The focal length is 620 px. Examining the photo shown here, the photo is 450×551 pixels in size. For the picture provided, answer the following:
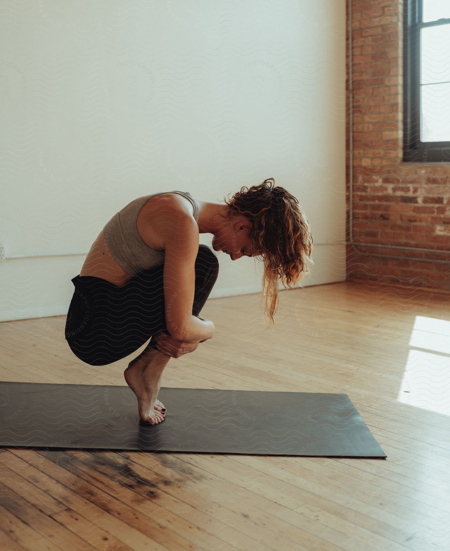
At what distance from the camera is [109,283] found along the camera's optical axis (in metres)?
1.67

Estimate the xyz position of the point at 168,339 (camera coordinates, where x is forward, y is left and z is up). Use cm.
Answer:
(170, 15, -17)

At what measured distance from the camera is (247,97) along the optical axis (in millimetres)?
3699

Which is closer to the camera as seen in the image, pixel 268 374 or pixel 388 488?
pixel 388 488

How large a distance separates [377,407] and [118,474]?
0.87m

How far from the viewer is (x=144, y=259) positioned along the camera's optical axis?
165 cm

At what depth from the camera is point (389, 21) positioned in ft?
12.7

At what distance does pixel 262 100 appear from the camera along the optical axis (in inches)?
148

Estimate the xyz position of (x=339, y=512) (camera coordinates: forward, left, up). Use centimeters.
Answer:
(132, -24, -50)

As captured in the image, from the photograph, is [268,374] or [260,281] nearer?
[268,374]

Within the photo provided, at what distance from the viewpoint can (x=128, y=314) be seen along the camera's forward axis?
1.67 meters

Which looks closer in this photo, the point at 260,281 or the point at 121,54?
the point at 121,54

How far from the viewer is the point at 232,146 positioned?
3684mm

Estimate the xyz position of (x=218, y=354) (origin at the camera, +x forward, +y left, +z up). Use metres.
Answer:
(2.53, 0.03, -0.32)

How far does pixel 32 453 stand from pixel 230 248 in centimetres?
74

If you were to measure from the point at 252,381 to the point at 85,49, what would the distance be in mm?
1966

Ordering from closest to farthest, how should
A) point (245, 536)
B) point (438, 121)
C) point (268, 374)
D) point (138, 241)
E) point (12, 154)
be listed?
point (245, 536) → point (138, 241) → point (268, 374) → point (12, 154) → point (438, 121)

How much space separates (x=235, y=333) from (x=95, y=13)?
1.77m

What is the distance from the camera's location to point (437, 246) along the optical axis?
12.5 feet

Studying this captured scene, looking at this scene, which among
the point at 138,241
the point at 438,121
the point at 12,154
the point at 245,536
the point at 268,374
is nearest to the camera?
the point at 245,536

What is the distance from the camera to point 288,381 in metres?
2.20

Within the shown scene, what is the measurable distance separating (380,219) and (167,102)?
5.22 ft

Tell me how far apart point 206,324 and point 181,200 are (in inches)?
14.3
